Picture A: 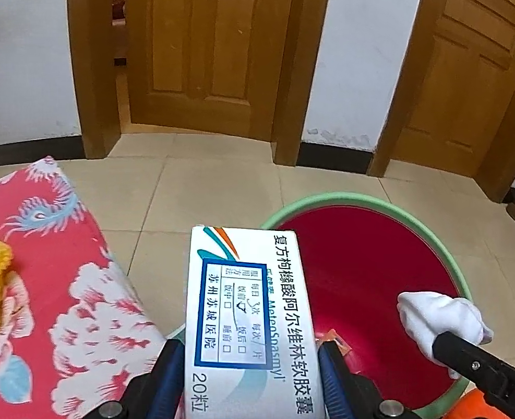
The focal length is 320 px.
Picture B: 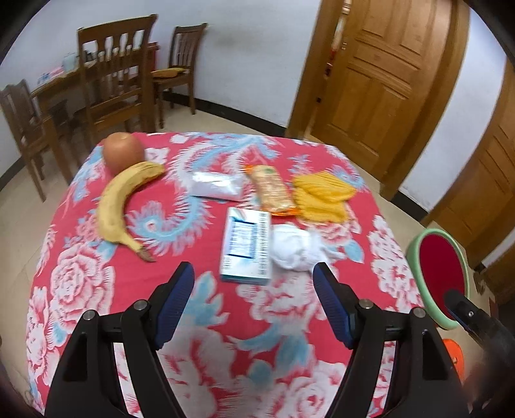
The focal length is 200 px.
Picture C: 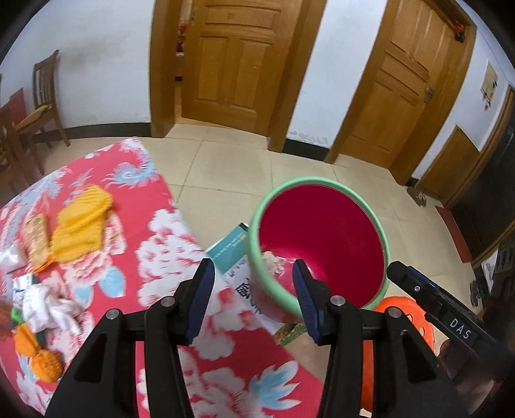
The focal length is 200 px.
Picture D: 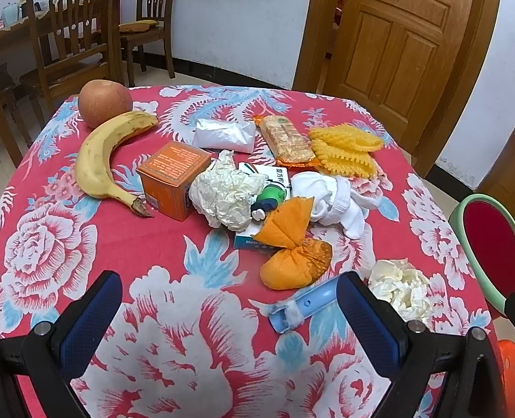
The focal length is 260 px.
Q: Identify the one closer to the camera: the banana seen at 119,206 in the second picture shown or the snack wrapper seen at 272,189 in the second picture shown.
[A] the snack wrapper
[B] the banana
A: B
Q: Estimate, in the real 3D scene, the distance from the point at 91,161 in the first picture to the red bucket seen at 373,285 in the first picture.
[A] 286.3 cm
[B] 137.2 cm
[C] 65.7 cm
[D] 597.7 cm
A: B
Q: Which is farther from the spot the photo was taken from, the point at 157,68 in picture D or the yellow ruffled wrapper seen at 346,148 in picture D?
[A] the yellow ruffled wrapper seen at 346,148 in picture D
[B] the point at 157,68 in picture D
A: B
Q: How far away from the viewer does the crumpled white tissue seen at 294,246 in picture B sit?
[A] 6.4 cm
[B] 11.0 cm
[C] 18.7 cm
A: C
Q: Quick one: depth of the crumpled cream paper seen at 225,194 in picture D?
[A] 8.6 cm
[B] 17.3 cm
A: B
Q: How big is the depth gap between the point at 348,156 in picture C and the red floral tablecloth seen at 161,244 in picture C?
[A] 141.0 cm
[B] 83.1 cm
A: A
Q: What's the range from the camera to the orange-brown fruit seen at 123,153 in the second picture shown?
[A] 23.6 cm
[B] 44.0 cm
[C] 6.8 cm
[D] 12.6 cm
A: A
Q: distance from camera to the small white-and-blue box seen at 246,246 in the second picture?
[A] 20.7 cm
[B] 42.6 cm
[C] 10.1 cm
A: A
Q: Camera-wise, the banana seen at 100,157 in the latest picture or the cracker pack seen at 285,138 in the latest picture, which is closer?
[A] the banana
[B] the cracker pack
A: A
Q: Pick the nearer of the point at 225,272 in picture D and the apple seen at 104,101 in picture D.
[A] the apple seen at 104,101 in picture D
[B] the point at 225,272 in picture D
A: B
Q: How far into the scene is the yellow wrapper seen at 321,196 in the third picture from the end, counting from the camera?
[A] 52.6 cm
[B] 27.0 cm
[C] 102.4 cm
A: B
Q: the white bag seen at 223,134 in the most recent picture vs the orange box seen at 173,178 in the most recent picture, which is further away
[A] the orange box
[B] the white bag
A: B
